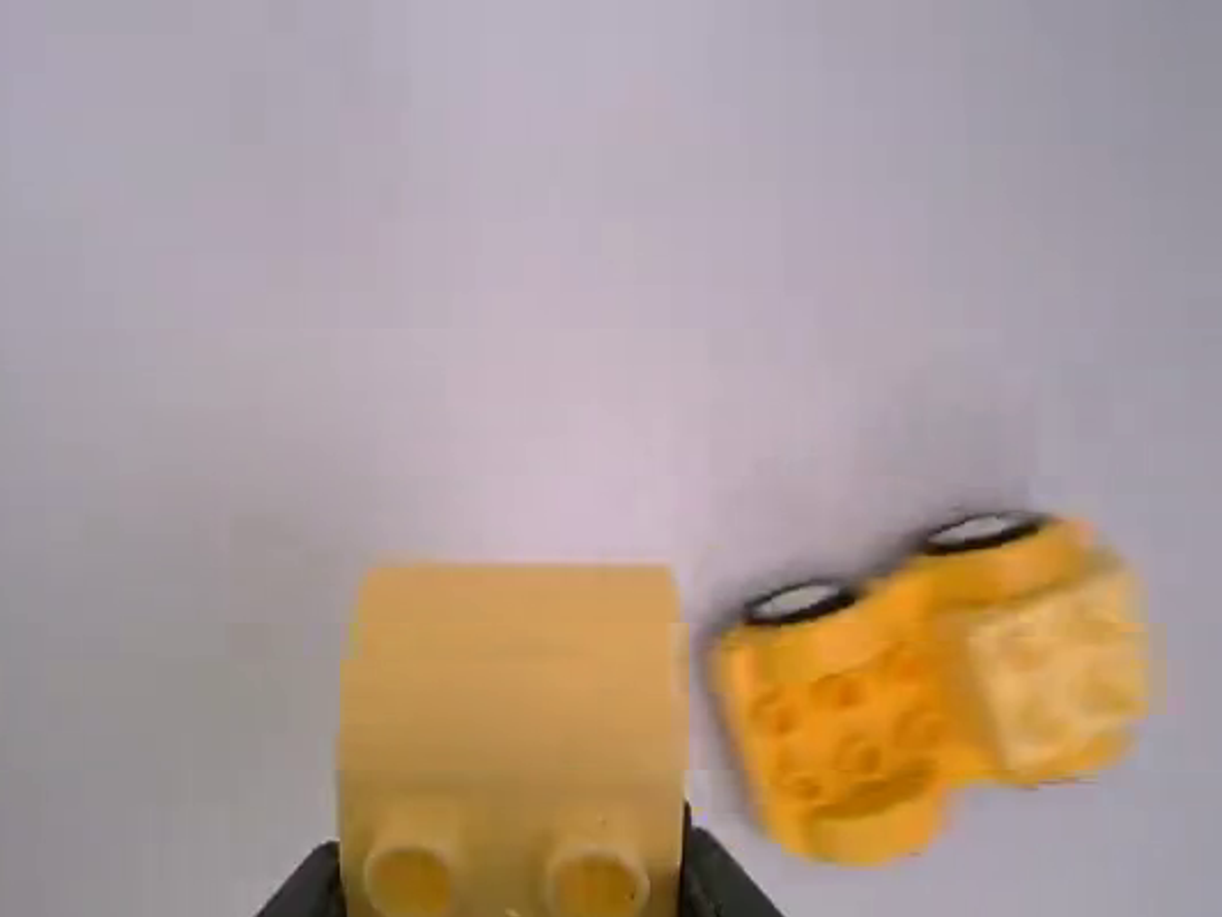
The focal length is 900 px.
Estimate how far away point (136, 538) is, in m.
0.19
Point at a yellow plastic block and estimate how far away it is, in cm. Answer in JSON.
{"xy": [515, 720], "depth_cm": 8.2}
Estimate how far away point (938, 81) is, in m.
0.22
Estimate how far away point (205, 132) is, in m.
0.19
